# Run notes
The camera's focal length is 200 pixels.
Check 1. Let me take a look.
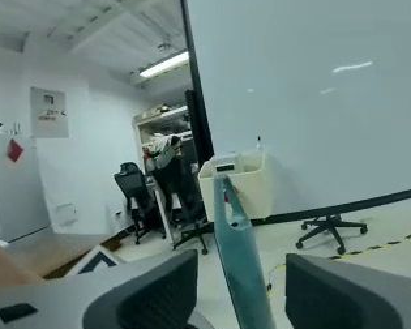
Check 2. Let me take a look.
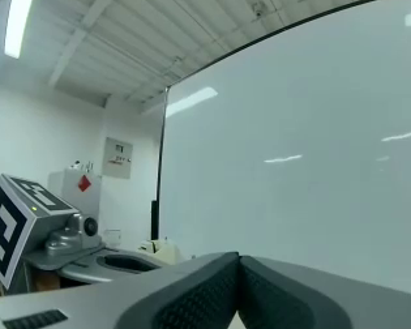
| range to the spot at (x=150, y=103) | 319.8 centimetres |
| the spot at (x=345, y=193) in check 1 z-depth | 33.2 centimetres |
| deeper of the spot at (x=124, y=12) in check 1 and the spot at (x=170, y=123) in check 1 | the spot at (x=170, y=123) in check 1 |
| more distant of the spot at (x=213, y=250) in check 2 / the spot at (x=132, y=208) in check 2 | the spot at (x=132, y=208) in check 2 |
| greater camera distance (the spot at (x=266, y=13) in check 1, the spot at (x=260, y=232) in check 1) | the spot at (x=260, y=232) in check 1 |
